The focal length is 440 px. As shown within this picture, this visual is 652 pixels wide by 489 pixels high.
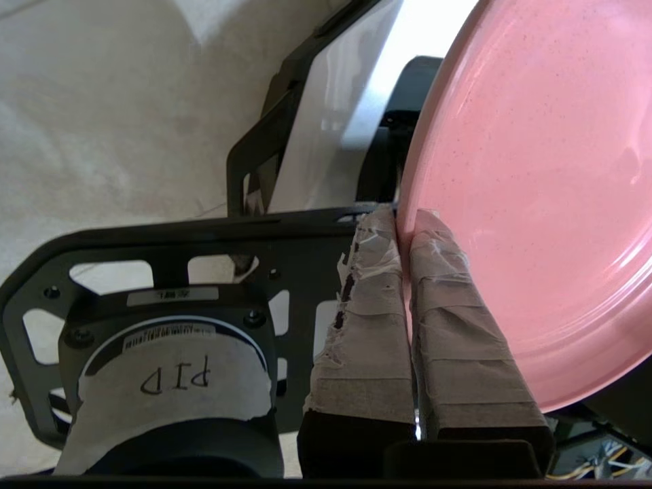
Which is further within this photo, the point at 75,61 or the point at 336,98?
the point at 75,61

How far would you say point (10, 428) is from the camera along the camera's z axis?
2.879 ft

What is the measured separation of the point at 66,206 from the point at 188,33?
0.317 meters

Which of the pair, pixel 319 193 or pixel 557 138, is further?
pixel 319 193

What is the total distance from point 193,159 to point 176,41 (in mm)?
170

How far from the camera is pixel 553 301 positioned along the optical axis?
19.8cm

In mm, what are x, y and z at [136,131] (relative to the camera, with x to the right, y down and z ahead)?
(-274, -164, 661)

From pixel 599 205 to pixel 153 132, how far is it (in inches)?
24.75

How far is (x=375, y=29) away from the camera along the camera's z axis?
424mm

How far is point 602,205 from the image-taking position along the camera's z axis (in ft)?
0.602

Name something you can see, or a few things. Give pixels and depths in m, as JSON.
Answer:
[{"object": "pink plate", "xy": [594, 183], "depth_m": 0.177}]

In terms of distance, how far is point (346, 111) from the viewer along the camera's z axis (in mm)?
459

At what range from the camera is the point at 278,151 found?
19.14 inches

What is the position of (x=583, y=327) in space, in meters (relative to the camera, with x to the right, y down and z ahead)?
(0.126, 0.041, 0.204)

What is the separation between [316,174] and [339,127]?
58mm

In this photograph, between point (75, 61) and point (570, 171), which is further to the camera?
point (75, 61)

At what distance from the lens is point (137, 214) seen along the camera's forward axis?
0.729 metres

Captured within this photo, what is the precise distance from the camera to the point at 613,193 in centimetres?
18.2
